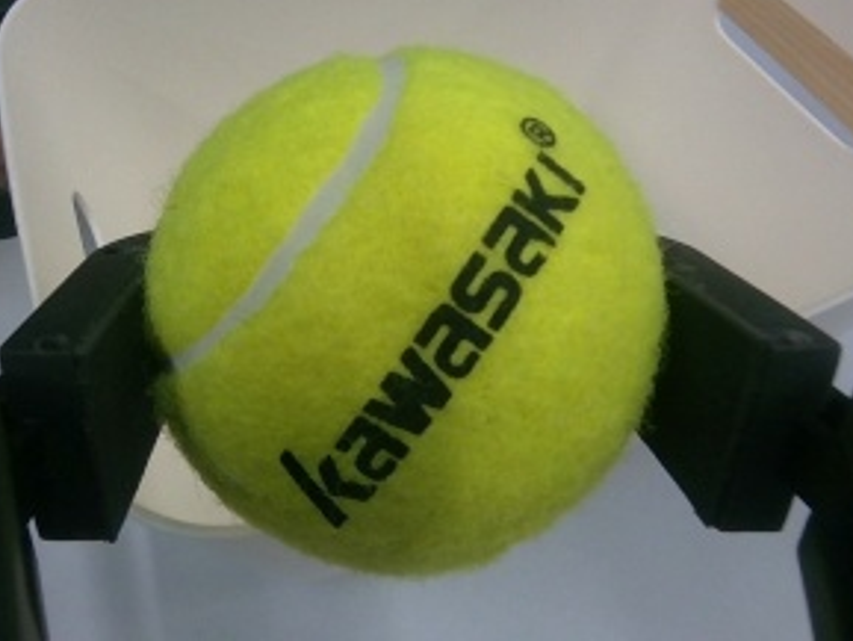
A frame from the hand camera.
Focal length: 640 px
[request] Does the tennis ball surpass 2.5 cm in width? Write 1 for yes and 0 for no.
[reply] 1
